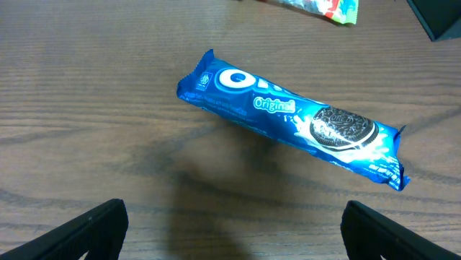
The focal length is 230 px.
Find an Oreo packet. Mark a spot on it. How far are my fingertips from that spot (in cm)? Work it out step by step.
Where the fingertips would meet: at (230, 213), depth ≈ 9.5 cm
Oreo packet: at (349, 140), depth ≈ 16.6 cm
Ahead = object depth - fingertip depth = 16.6 - 9.5 = 7.1 cm
Right of the fingertips ≈ 8.5 cm
Down from the fingertips ≈ -2.7 cm
Straight-line distance = sqrt(ahead^2 + right^2 + down^2) = sqrt(7.1^2 + 8.5^2 + (-2.7)^2) = 11.4 cm
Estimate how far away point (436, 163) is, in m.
0.200
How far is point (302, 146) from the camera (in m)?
0.179
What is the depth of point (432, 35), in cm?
24.4
